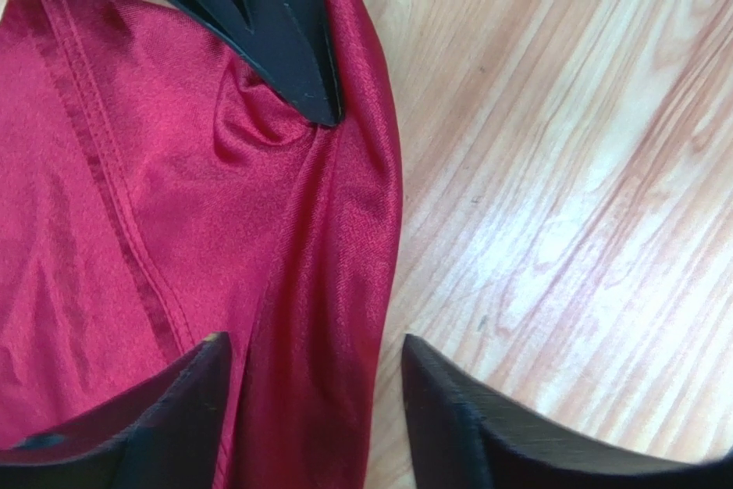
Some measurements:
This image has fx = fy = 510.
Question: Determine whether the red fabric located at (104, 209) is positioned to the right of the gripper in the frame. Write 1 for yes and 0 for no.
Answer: 0

